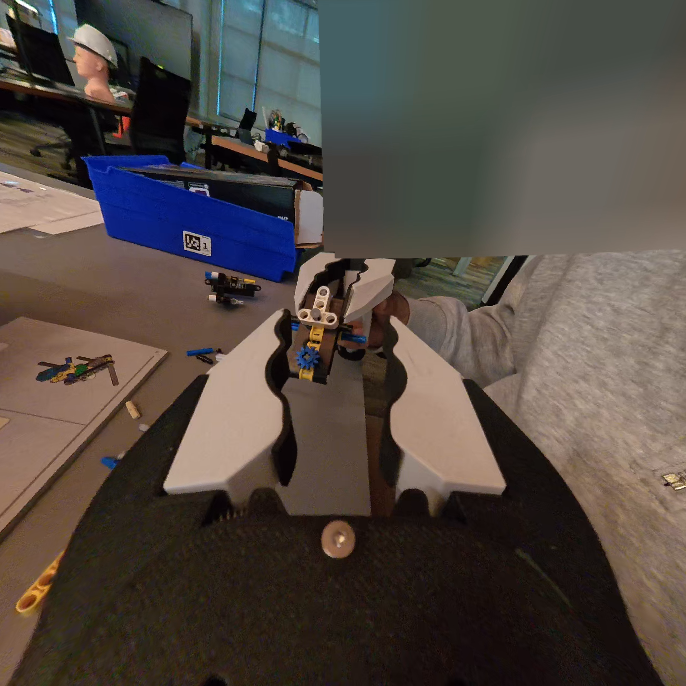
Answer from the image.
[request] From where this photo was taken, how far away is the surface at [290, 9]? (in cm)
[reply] Approx. 488.9 centimetres.
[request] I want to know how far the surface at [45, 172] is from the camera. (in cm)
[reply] Approx. 251.3 centimetres.
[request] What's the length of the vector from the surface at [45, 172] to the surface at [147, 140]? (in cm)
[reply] Approx. 141.1 centimetres.
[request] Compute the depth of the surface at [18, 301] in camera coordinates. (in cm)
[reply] Approx. 27.8 centimetres.
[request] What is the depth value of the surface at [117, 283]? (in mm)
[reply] Approx. 349 millimetres.
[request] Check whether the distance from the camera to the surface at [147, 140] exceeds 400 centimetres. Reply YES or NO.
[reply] NO.
